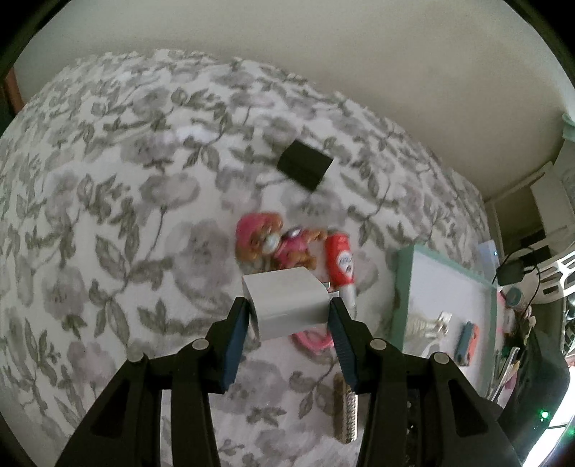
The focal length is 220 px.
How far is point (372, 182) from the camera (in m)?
0.278
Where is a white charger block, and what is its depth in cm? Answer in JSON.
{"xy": [288, 300], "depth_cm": 11.0}
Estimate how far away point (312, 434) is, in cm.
16.5
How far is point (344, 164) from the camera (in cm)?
27.4
